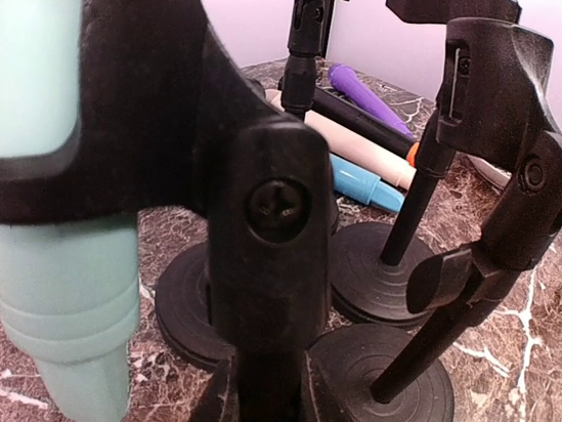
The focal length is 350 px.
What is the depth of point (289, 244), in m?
0.06
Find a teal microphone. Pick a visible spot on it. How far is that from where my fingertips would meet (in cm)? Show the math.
Where the fingertips would meet: pixel (270, 373), depth ≈ 9.2 cm
Teal microphone: pixel (355, 182), depth ≈ 34.1 cm
Forward = object depth − fingertip depth = 34.1 − 9.2 = 24.9 cm
Right of the fingertips ≈ 9.1 cm
Down from the fingertips ≈ -5.8 cm
Straight-line distance = √(forward² + right² + down²) = √(24.9² + 9.1² + (-5.8)²) = 27.1 cm
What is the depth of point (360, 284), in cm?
24.7
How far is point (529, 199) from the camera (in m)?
0.08
